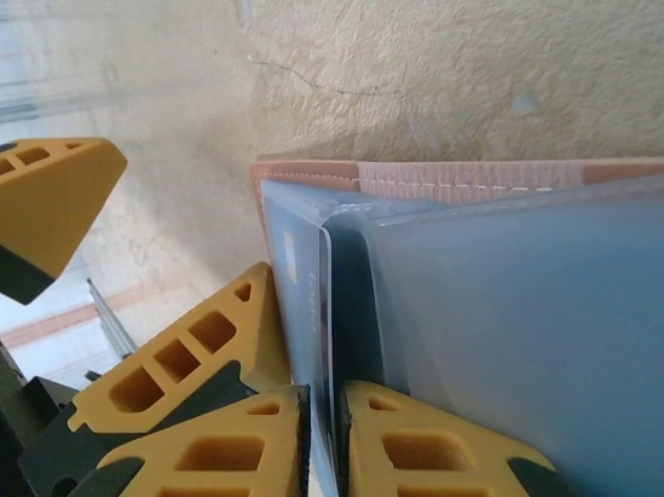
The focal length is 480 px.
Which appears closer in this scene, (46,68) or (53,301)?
(46,68)

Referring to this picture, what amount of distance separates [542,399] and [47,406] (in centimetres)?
15.3

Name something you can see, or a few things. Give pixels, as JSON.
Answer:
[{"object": "credit card", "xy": [302, 295]}]

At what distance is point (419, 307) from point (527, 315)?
0.83 inches

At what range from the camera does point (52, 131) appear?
494 millimetres

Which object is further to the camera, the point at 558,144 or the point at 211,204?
the point at 211,204

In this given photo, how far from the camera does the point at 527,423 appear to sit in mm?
72

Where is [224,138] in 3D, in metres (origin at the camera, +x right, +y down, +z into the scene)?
(-0.035, -0.035, 0.151)

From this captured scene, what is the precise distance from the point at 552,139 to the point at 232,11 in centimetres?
9.4

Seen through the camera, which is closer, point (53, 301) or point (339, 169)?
point (339, 169)

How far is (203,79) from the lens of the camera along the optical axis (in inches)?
5.91

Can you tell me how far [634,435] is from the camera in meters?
0.060

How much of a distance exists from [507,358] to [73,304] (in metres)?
0.748

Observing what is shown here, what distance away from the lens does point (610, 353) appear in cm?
6.0

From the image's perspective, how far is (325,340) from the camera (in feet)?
0.317

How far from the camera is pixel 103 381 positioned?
4.49 inches

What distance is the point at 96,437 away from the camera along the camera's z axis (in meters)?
0.105

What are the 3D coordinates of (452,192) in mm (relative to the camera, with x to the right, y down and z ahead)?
(21, -9, 81)
